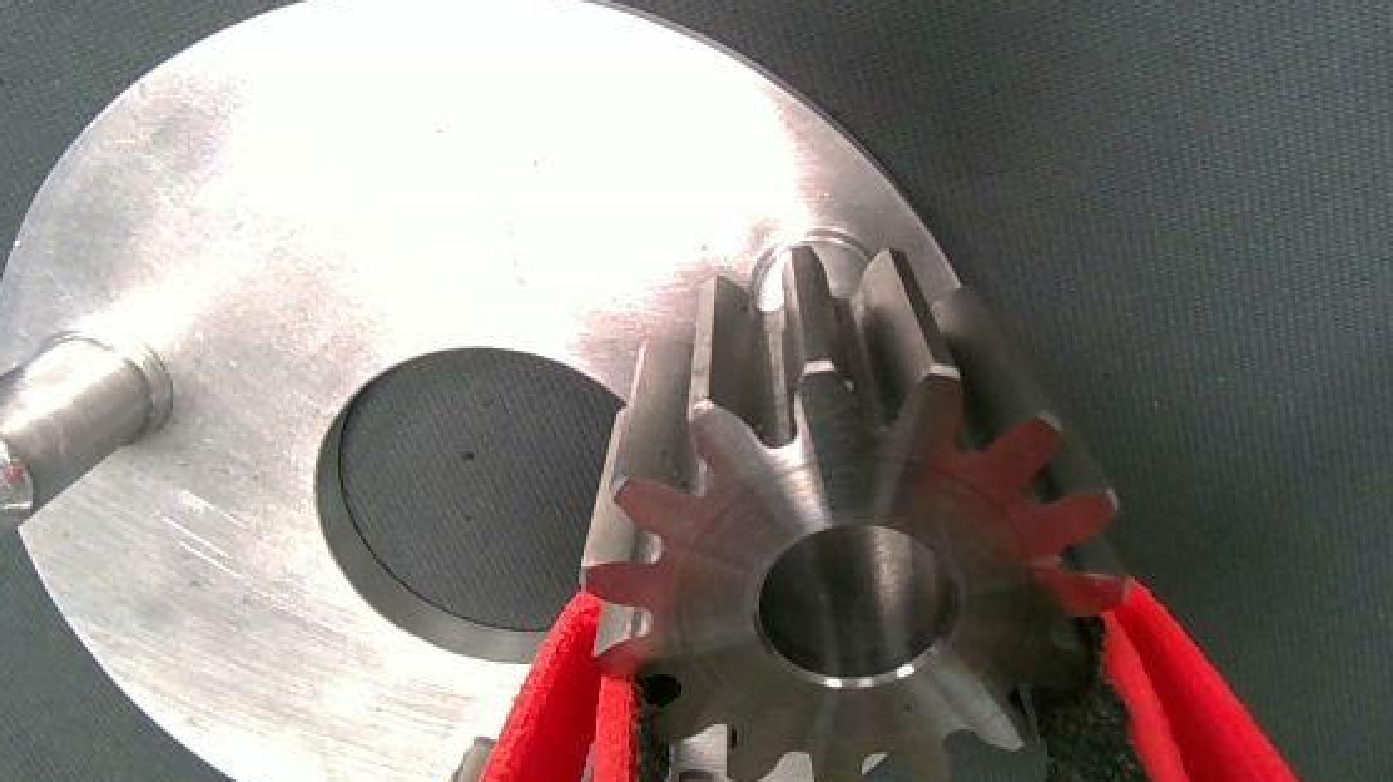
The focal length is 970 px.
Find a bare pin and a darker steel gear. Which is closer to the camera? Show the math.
Bare pin: pixel (56, 422), depth ≈ 10.8 cm
Darker steel gear: pixel (855, 484), depth ≈ 7.0 cm
Comparison: 7.0 < 10.8
Closer: darker steel gear
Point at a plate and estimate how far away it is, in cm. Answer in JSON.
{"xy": [404, 184], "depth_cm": 11.6}
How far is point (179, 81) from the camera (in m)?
0.11
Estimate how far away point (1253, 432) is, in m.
0.13
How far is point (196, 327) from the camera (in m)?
0.12
